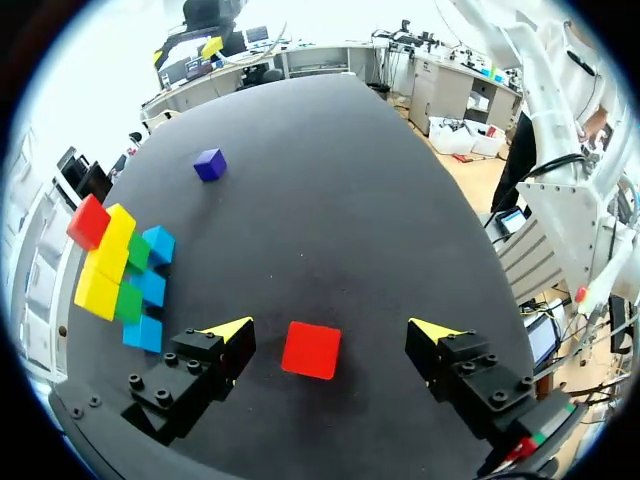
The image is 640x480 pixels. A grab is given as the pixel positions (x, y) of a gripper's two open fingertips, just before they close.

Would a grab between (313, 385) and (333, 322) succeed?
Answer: Yes

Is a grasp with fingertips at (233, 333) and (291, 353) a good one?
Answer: No

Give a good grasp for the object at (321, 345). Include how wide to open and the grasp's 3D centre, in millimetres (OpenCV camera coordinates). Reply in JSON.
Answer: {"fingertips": [[278, 344], [354, 357]], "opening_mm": 53, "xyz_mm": [-10, 73, 129]}

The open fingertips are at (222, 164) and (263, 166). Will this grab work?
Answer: No

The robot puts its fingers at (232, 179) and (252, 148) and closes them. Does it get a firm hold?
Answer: No

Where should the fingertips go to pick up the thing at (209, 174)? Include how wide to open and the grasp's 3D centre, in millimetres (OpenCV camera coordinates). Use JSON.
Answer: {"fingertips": [[198, 189], [227, 153]], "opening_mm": 76, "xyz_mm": [-159, -102, 242]}

